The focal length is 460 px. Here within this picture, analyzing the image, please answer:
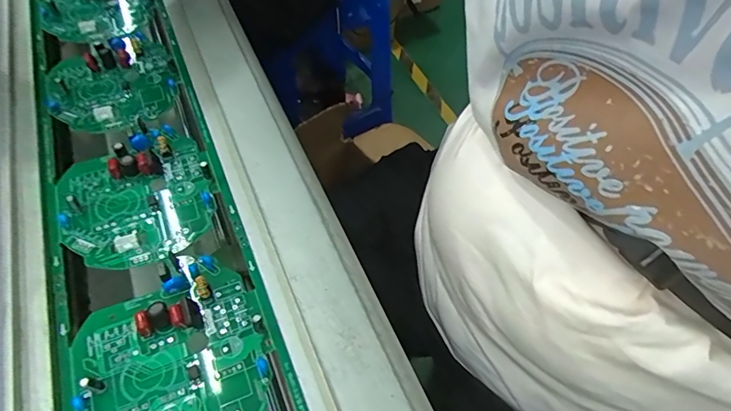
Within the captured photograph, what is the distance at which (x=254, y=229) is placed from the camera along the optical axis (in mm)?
251

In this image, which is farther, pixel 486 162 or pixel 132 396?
pixel 486 162

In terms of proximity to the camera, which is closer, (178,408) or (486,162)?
(178,408)

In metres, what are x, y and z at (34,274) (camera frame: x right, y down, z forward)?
(-0.161, 0.034, 0.225)

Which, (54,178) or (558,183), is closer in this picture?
(558,183)

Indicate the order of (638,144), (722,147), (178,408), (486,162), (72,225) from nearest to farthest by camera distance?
(722,147) < (638,144) < (178,408) < (72,225) < (486,162)

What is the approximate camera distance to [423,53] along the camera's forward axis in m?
1.541

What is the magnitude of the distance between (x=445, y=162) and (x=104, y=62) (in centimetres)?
25.1

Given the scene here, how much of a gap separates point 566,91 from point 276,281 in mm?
167

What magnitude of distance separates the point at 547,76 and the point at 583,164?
5.4 centimetres

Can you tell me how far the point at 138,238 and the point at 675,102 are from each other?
0.251 meters

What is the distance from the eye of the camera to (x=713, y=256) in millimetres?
157

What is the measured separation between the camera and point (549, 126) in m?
0.220

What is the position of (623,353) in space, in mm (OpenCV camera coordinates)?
(133, 77, 238)

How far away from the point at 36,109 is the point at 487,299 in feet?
0.995

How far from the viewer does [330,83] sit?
1360 mm

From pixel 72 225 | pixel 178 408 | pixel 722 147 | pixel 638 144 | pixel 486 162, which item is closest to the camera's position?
pixel 722 147

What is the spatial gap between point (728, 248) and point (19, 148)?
13.36 inches

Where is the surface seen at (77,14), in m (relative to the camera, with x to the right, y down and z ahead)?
(-0.223, -0.148, 0.359)

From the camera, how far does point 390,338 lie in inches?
8.36

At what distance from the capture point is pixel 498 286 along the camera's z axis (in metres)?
0.278

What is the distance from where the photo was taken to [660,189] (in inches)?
6.45

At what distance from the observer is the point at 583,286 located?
0.806 feet
